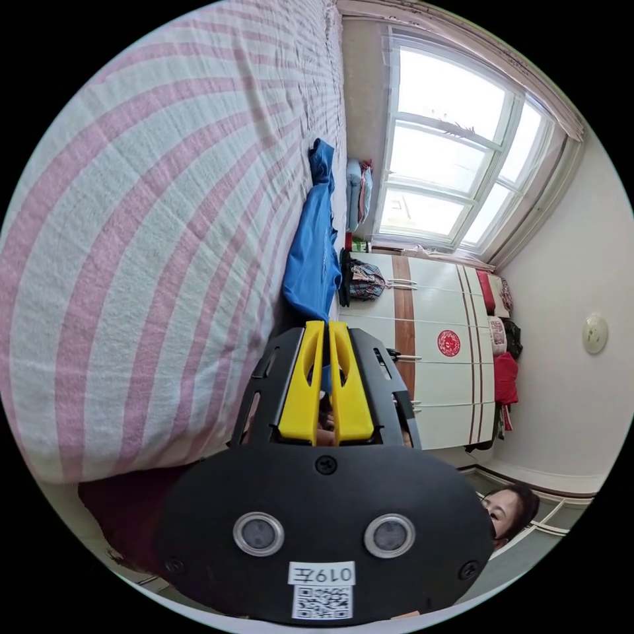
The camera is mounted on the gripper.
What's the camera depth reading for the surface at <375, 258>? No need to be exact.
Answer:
Approx. 3.3 meters.
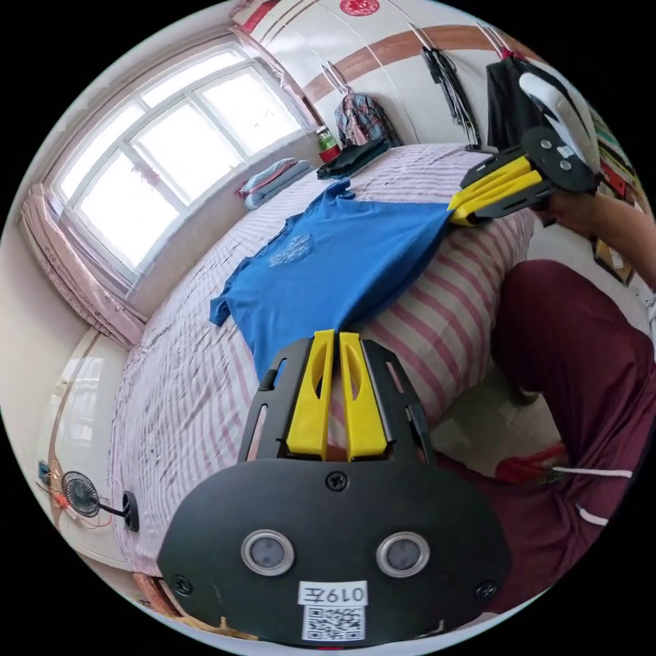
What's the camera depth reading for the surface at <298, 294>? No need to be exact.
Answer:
Approx. 0.5 meters.
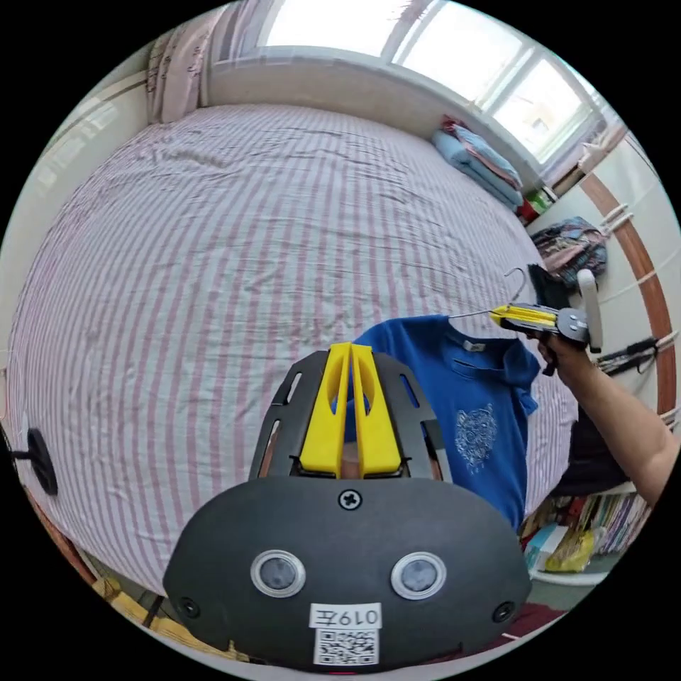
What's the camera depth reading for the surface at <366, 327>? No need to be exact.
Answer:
Approx. 0.5 meters.
